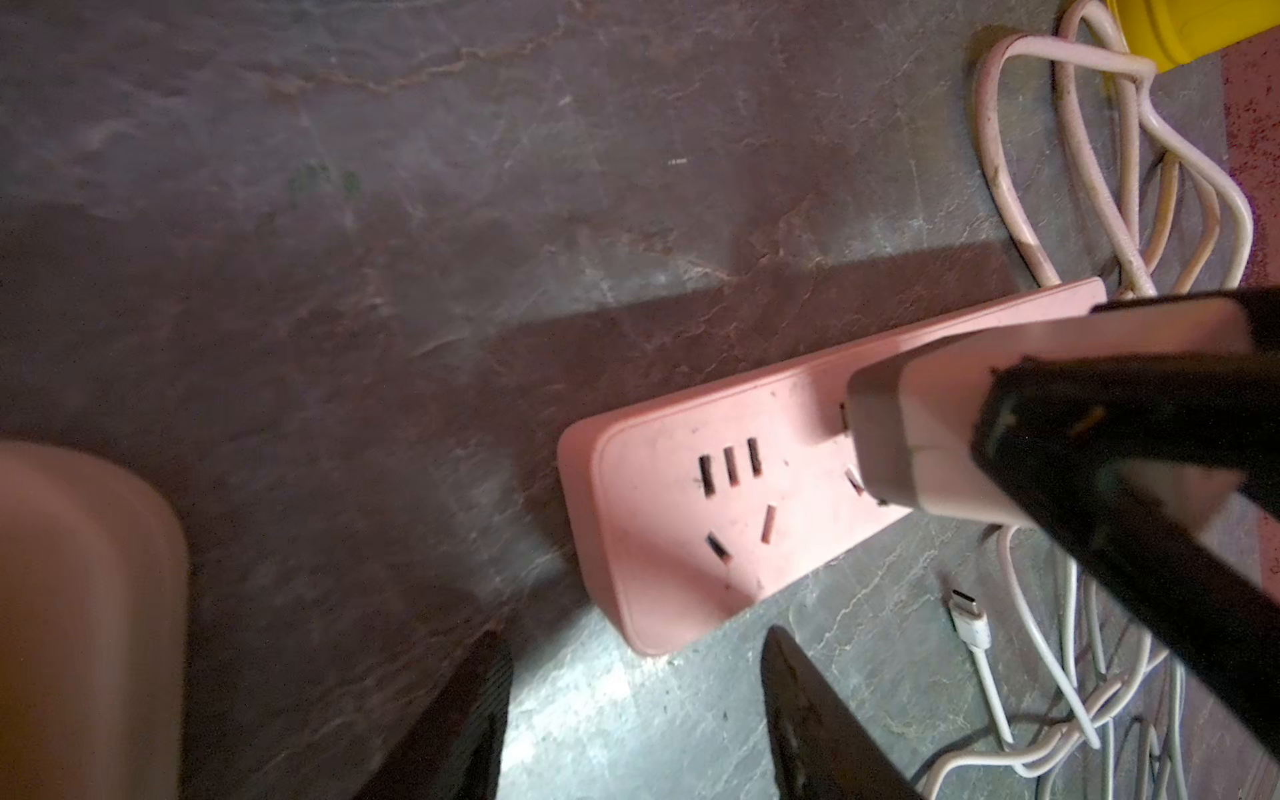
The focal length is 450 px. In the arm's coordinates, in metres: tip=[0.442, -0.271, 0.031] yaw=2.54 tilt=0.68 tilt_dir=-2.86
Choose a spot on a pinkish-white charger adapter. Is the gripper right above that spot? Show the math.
Pinkish-white charger adapter: pixel (970, 430)
Spot straight below the gripper: (604, 620)
Error right in the picture ~ 0.035 m
Error up in the picture ~ 0.045 m
Picture right, in the arm's axes = (cos(yaw), sin(yaw)) = (cos(2.54), sin(2.54)) = (-0.824, 0.566)
Picture up, in the arm's axes = (-sin(yaw), cos(yaw)) = (-0.566, -0.824)
Move = error right * picture right + error up * picture up = 0.035 * (-0.824, 0.566) + 0.045 * (-0.566, -0.824) = (-0.054, -0.017) m
New position = tip + move = (0.442, -0.271) + (-0.054, -0.017) = (0.388, -0.288) m
Length of the move = sqrt((-0.054)**2 + (-0.017)**2) = 0.057 m
Lined up (within 0.02 m)? 0.057 >= 0.02, so no
